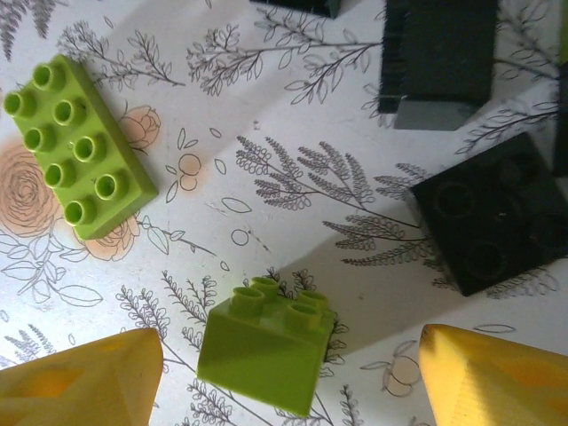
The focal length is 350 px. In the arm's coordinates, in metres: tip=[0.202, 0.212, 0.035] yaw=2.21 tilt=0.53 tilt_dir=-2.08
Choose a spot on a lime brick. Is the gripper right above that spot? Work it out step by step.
Lime brick: at (95, 175)
Where the gripper would land: (291, 344)
Gap right in the picture ≈ -0.073 m
Gap up in the picture ≈ 0.051 m
Picture right, in the arm's axes = (cos(yaw), sin(yaw)) = (cos(2.21), sin(2.21)) = (-0.597, 0.803)
Picture up, in the arm's axes = (-sin(yaw), cos(yaw)) = (-0.803, -0.597)
Move = gap right * picture right + gap up * picture up = -0.073 * (-0.597, 0.803) + 0.051 * (-0.803, -0.597) = (0.003, -0.089) m
Target = tip + move = (0.202, 0.212) + (0.003, -0.089) = (0.205, 0.123) m
Distance to move = sqrt(0.003^2 + (-0.089)^2) = 0.089 m
Lined up (within 0.02 m)? 0.089 >= 0.02, so no
